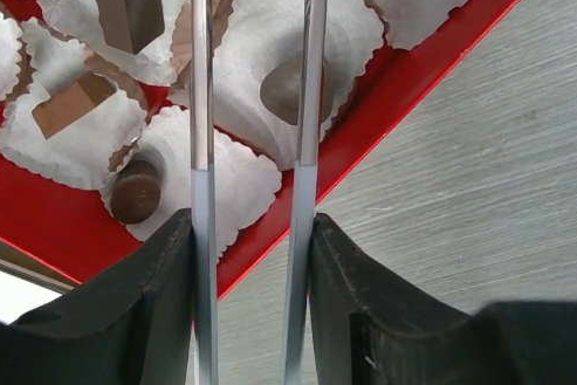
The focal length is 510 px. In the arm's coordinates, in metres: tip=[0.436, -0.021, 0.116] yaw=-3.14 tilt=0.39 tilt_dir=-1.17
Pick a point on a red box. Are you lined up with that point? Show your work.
Red box: at (50, 219)
Going straight down, the gripper lands at: (282, 109)
Offset right in the picture: about -0.112 m
Offset up in the picture: about -0.059 m
Picture right, in the arm's axes = (cos(yaw), sin(yaw)) = (cos(-3.14), sin(-3.14)) = (-1.000, -0.002)
Picture up, in the arm's axes = (-sin(yaw), cos(yaw)) = (0.002, -1.000)
Move = offset right * picture right + offset up * picture up = -0.112 * (-1.000, -0.002) + (-0.059) * (0.002, -1.000) = (0.112, 0.059) m
New position = tip + move = (0.436, -0.021) + (0.112, 0.059) = (0.548, 0.038) m
Distance to move = sqrt(0.112^2 + 0.059^2) = 0.127 m
Lined up (within 0.02 m)? 0.127 >= 0.02, so no
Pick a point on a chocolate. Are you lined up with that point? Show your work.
Chocolate: at (130, 5)
Going straight down, the gripper lands at: (282, 109)
Offset right in the picture: about -0.061 m
Offset up in the picture: about 0.044 m
Picture right, in the arm's axes = (cos(yaw), sin(yaw)) = (cos(-3.14), sin(-3.14)) = (-1.000, -0.002)
Picture up, in the arm's axes = (-sin(yaw), cos(yaw)) = (0.002, -1.000)
Move = offset right * picture right + offset up * picture up = -0.061 * (-1.000, -0.002) + 0.044 * (0.002, -1.000) = (0.061, -0.044) m
New position = tip + move = (0.436, -0.021) + (0.061, -0.044) = (0.497, -0.065) m
Distance to move = sqrt(0.061^2 + (-0.044)^2) = 0.075 m
Lined up (within 0.02 m)? 0.075 >= 0.02, so no
